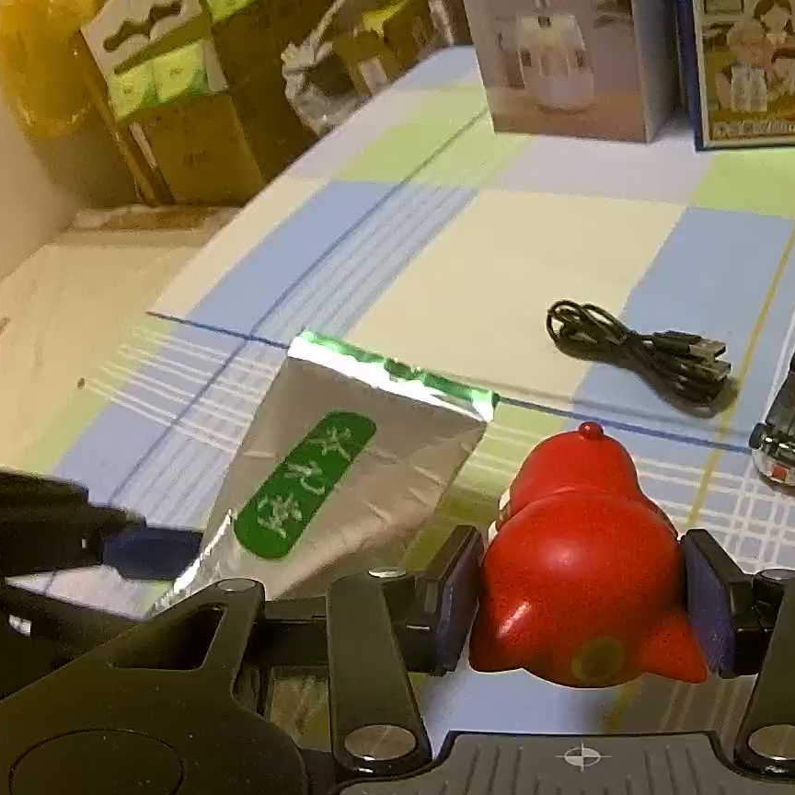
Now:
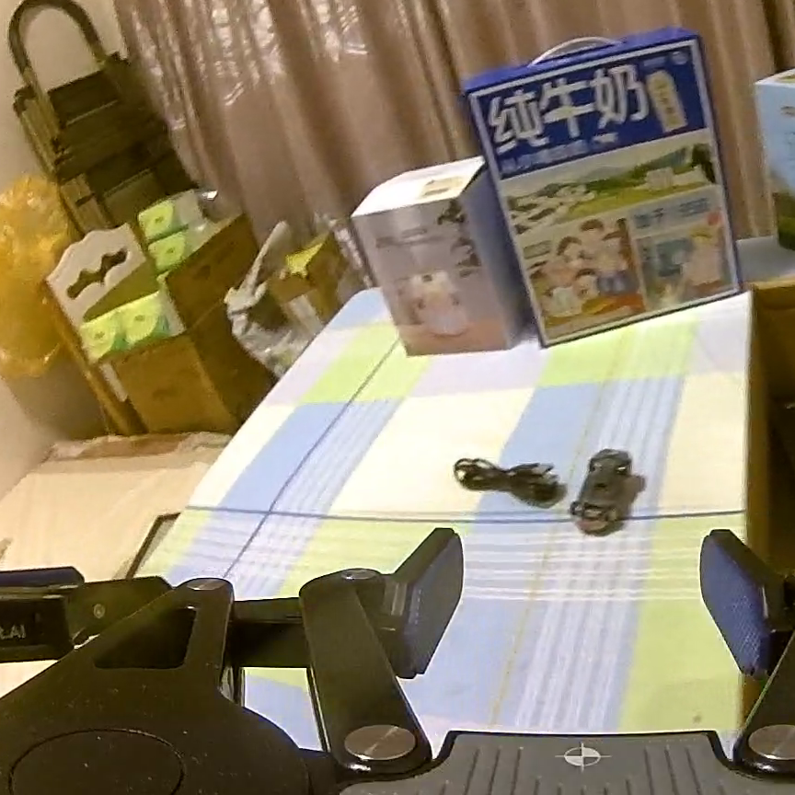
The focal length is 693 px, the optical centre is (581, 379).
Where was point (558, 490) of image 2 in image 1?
[725, 391]
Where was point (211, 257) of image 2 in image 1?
[273, 9]
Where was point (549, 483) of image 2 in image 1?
[716, 377]
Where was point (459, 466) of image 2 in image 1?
[557, 312]
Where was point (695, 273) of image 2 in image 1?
out of view
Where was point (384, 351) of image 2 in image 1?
[463, 122]
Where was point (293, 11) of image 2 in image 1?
out of view
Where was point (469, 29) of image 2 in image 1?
out of view
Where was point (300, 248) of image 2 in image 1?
[381, 5]
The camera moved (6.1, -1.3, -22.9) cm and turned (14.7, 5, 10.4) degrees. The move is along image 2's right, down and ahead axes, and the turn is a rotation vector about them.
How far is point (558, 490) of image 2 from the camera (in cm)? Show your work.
Same point in image 1: (725, 391)
Lens distortion: small
Without the rotation = (725, 391) rotated by (-14.7, -5, -10.4) degrees = (683, 550)
Parallax in x = 683 - 558 = 125 px
Pixels from centre = 683 - 581 = 102 px
Depth = (focal length * move right - pixels from centre * move ahead) / parallax = (693 * 6.1 - 102 * (-22.9)) / 125 = (4227.3 - (-2335.8)) / 125 = 6563.1 / 125 = 52.5 cm
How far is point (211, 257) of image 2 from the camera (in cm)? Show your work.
Same point in image 1: (273, 9)
Lens distortion: too large to triangulate
Estimated depth ≈ 132.4 cm
